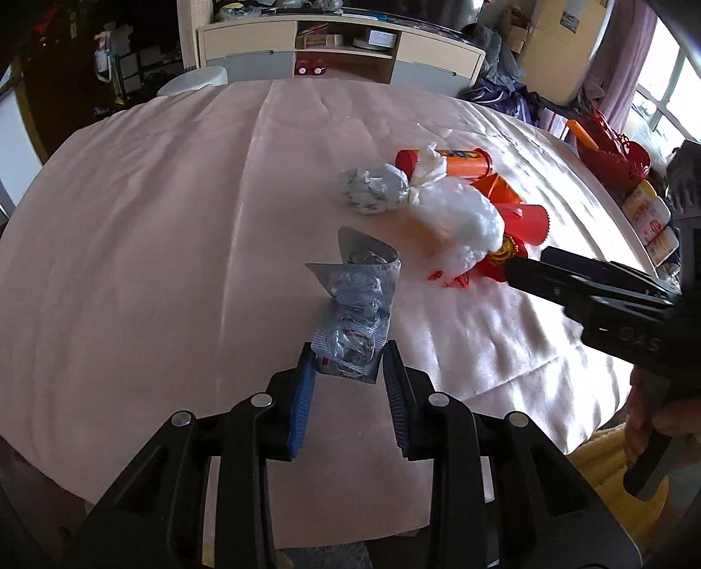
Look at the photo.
3D dist the spot at (340, 330) to the spot at (486, 118) (centimetres): 45.0
sensor-to-spot at (493, 371) distance (centimetres): 13.8
the spot at (144, 370) z distance from camera (centimetres): 10.8
